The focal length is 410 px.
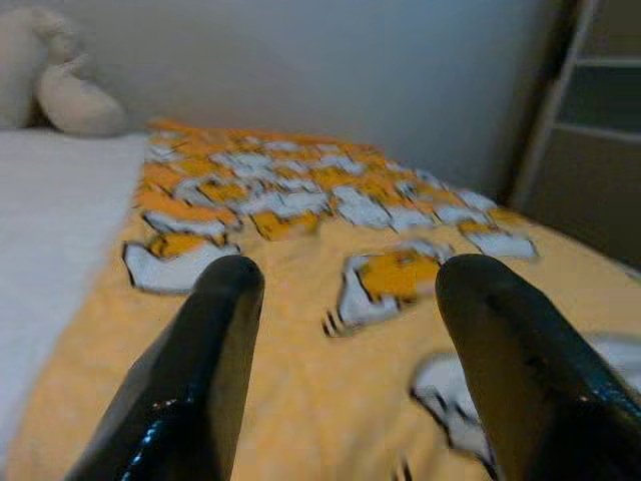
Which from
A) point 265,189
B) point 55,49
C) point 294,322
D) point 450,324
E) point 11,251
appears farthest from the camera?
point 55,49

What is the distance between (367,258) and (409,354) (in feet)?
0.656

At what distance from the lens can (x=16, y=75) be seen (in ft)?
3.263

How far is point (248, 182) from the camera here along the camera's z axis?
0.836 metres

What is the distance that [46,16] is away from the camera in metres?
1.003

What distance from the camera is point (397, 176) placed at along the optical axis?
3.506 feet

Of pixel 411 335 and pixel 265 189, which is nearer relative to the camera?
pixel 411 335

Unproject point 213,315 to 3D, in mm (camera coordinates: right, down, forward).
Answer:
(-19, 14, 71)

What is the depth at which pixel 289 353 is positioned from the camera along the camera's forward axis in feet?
1.180

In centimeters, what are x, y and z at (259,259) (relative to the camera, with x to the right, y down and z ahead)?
(-7.8, 2.7, 51.4)

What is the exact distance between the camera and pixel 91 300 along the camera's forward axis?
41.1cm

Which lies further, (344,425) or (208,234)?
(208,234)

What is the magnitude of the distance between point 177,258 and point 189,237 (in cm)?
5.3

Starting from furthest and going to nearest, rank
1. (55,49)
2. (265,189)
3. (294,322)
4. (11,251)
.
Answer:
(55,49), (265,189), (11,251), (294,322)

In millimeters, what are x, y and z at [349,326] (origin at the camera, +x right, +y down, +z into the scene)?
(27, 88, 406)

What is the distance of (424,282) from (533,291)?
17.56 inches

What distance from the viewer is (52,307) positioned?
0.396m

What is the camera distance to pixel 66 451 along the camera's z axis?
10.46 inches

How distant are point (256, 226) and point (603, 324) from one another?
468 millimetres

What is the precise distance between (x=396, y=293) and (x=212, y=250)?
23.5 centimetres

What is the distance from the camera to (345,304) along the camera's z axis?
44.4 cm

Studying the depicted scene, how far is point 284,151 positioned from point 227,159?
0.763 ft

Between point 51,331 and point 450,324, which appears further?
point 51,331
